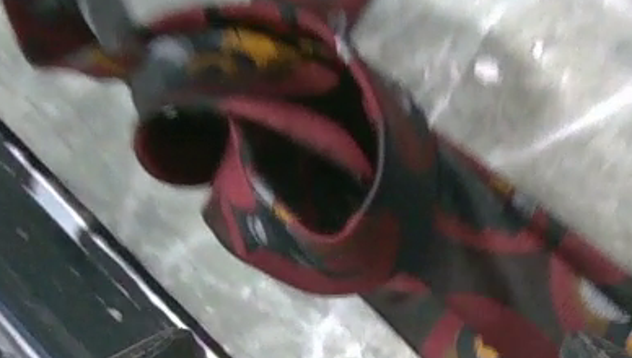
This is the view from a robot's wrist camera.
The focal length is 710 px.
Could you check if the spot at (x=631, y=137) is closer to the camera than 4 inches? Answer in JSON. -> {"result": false}
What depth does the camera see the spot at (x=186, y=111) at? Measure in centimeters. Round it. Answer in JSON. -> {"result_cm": 20}
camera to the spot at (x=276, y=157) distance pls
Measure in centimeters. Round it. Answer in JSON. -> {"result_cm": 18}
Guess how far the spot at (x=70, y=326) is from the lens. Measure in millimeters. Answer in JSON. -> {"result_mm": 290}
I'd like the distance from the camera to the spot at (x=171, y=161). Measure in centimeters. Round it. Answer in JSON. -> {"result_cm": 21}
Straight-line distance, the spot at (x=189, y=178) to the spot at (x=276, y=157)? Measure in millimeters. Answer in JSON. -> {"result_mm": 38}
